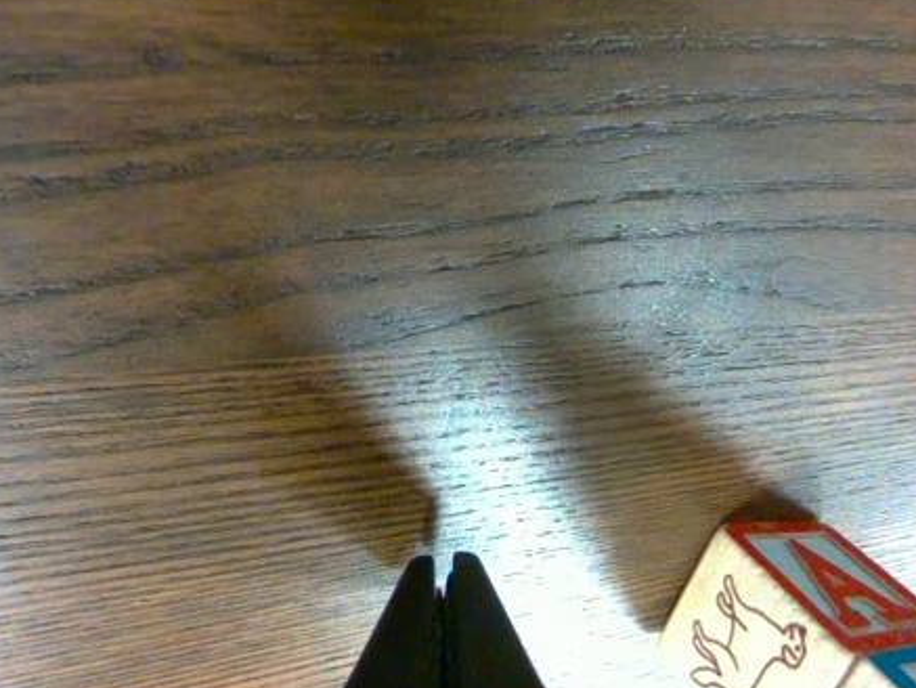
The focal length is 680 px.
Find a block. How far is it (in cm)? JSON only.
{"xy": [791, 607], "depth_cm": 10.5}
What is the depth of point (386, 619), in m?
0.075
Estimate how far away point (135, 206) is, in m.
0.064
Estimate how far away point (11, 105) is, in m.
0.057
